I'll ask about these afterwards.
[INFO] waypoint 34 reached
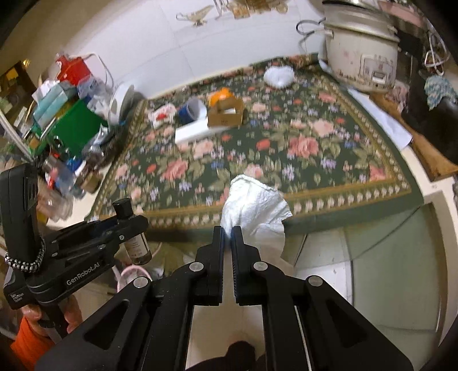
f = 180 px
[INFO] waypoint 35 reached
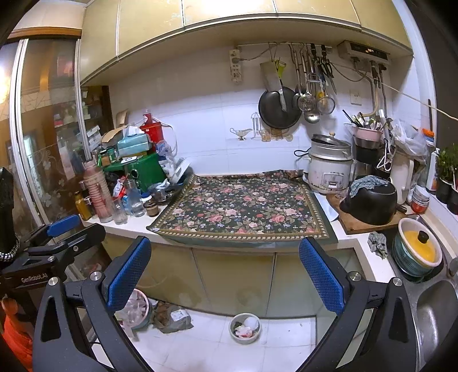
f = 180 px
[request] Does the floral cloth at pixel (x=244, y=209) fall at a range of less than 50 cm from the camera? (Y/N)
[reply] N.
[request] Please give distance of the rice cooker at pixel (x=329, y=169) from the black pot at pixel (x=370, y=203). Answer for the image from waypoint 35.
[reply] 26 cm.
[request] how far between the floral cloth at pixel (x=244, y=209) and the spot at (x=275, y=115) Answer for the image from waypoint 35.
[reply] 48 cm.
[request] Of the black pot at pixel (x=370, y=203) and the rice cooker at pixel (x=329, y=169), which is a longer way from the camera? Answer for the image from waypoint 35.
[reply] The rice cooker.
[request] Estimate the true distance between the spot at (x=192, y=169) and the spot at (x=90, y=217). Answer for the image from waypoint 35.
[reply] 68 cm.
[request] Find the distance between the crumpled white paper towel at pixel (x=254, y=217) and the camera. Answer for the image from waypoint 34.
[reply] 13 cm.
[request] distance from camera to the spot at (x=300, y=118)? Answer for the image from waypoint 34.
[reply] 32 cm.
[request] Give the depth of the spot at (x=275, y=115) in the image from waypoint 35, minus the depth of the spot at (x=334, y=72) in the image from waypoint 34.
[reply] 44 cm.
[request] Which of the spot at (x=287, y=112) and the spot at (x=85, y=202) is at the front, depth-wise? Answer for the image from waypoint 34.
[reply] The spot at (x=287, y=112).
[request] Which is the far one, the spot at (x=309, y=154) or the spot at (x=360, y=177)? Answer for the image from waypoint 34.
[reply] The spot at (x=309, y=154).
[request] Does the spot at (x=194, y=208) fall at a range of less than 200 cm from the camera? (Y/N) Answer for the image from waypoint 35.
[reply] Y.
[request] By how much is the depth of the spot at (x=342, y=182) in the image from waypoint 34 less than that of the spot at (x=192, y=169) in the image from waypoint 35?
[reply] 85 cm.
